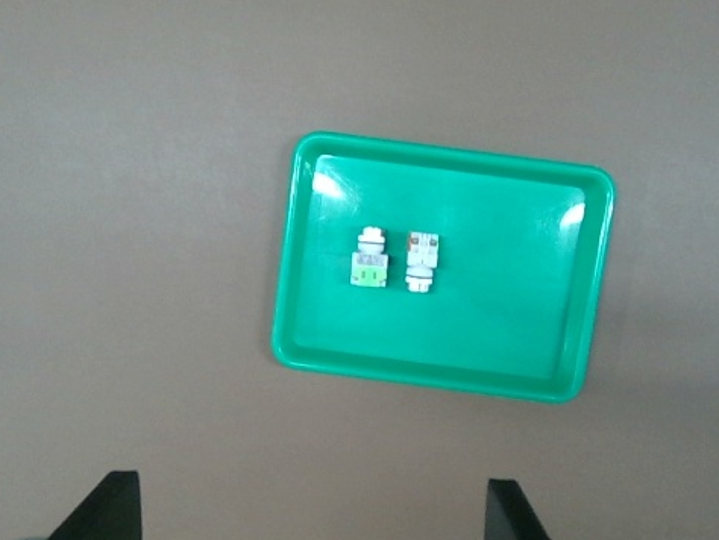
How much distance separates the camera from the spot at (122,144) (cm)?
64.0
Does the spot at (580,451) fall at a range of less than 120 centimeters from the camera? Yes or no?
Yes
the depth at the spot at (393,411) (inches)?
25.9
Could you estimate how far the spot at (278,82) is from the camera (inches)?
25.0
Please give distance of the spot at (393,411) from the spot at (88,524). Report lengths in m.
0.558
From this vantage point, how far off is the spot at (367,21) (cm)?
62.9
